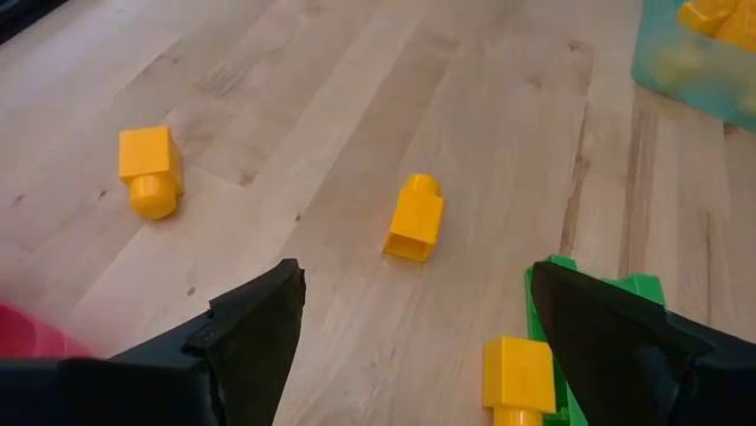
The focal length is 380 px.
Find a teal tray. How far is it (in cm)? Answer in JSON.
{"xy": [697, 47], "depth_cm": 36.8}
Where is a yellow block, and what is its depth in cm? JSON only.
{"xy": [415, 218], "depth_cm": 26.0}
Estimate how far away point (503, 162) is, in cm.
33.7
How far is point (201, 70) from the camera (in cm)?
34.0
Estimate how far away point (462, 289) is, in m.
0.276
